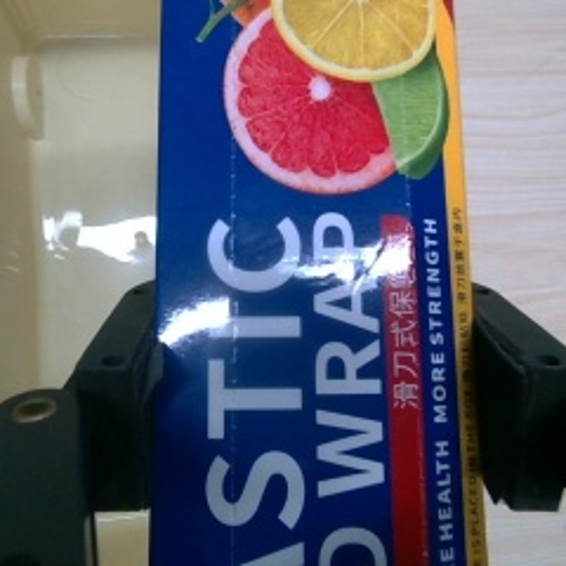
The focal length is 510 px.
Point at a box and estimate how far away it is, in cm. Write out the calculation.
Position in the image: (310, 354)
Endpoints: (156, 283), (470, 283)
Apparent size = 470 − 156 = 314 px
Real size ≈ 5.2 cm
Depth = focal length × real size ÷ apparent size = 510 × 5.2 ÷ 314 = 8.4 cm
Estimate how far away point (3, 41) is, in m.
0.30
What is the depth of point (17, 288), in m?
0.30
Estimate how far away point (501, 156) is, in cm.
39.6
